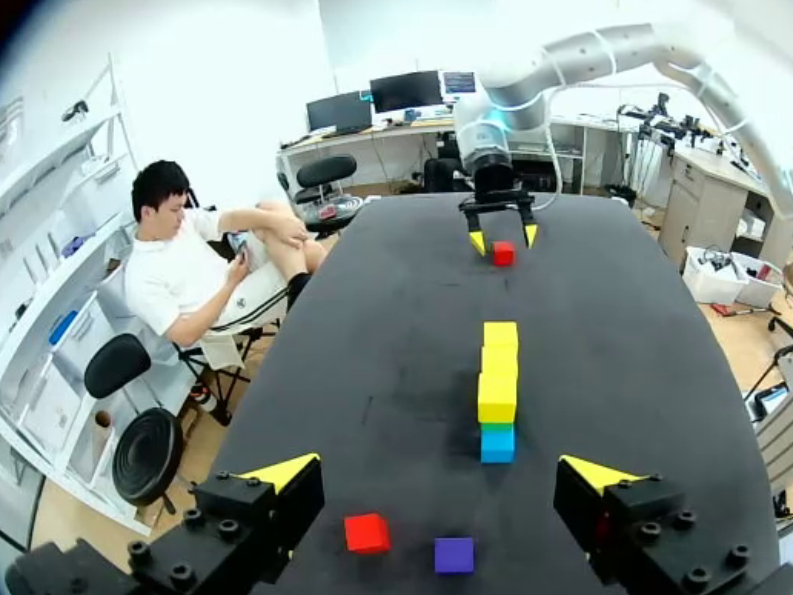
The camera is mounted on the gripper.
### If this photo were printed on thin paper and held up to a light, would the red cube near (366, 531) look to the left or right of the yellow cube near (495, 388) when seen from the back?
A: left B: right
B

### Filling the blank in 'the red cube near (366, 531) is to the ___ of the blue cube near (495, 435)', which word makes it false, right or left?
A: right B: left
A

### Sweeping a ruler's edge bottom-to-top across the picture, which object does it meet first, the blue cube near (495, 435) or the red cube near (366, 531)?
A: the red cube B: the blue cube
A

